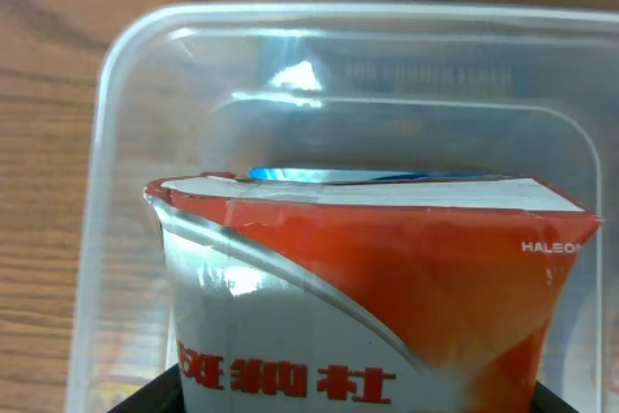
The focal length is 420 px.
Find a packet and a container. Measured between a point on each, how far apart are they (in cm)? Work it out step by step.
Packet: pixel (366, 292), depth ≈ 6.1 cm
Container: pixel (563, 97), depth ≈ 18.6 cm
Gap in the image plane ≈ 11.6 cm
Depth gap = 18.6 - 6.1 = 12.5 cm
Total distance = √(gap in the image plane² + depth gap²) = √(11.6² + 12.5²) = 17.1 cm
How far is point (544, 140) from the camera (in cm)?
18.5
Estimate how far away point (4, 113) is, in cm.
19.8
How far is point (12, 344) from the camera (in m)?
0.191
